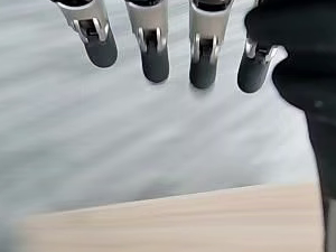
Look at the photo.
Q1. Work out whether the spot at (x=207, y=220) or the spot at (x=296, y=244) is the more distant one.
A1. the spot at (x=207, y=220)

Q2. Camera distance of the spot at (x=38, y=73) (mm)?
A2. about 709 mm

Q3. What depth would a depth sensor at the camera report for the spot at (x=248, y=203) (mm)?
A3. about 254 mm

